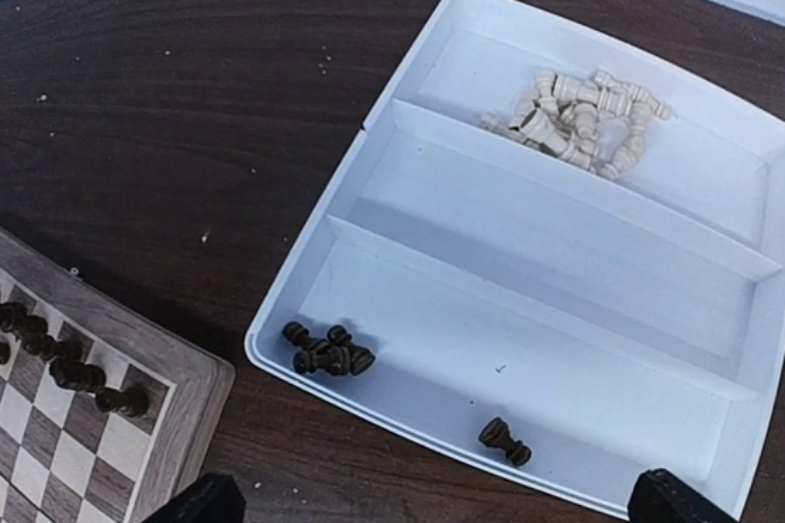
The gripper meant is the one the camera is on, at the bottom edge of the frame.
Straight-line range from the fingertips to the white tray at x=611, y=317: 19 centimetres.
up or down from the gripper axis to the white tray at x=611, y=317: Down.
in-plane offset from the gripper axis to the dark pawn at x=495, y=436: 3 centimetres to the right; 9 centimetres down.
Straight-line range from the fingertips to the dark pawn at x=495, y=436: 14 centimetres.
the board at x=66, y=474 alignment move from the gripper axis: 21 centimetres to the left; 11 centimetres down.
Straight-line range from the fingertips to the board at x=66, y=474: 25 centimetres.
